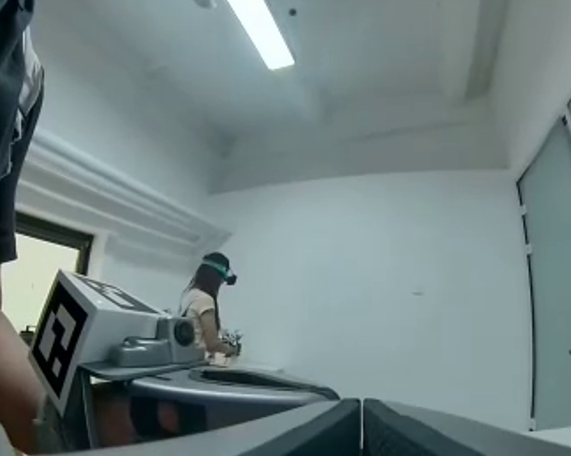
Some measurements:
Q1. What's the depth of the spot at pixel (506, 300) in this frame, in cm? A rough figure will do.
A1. About 153 centimetres

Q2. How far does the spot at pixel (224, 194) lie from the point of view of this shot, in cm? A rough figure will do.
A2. About 322 centimetres

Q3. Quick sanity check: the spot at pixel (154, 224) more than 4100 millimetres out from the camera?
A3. No

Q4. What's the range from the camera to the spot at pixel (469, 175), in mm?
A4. About 1990 millimetres

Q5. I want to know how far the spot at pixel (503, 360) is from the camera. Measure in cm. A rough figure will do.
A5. About 140 centimetres

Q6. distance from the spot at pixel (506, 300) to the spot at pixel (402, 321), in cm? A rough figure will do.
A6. About 87 centimetres

